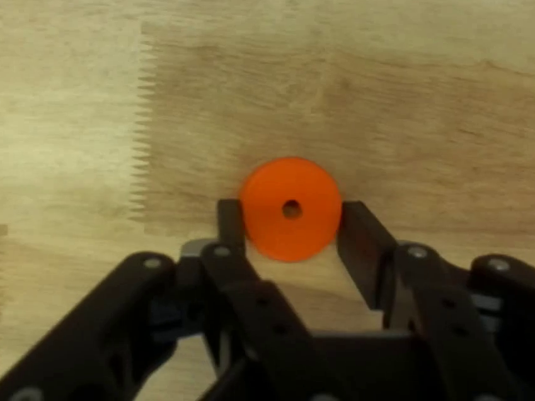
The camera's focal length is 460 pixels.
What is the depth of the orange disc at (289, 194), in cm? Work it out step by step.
Actual size ≈ 3.6 cm
Endpoints: (282, 158), (303, 259)
Apparent size = √((303 - 282)² + (259 - 158)²) = 103 px
Depth = focal length × actual size / apparent size = 460 × 3.6 / 103 = 16.1 cm
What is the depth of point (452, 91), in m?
0.173
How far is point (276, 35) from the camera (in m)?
0.168
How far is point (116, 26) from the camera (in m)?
0.164
